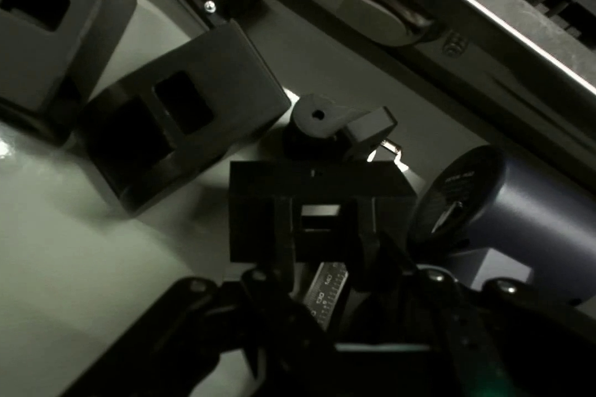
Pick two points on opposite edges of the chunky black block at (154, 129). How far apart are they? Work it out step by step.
True span ≈ 8.6 cm
Opposite edges: (95, 167), (264, 61)
Apparent span = √((264 - 95)² + (167 - 61)²) = 199 px
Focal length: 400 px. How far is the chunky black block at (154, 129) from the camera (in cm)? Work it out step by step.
Depth = focal length × true span / apparent span = 400 × 8.6 / 199 = 17.3 cm
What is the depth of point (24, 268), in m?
0.182
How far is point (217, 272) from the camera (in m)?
0.201
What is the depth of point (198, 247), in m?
0.200
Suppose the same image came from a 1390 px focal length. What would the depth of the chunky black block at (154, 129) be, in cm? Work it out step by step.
Depth = focal length × true span / apparent span = 1390 × 8.6 / 199 = 60.1 cm
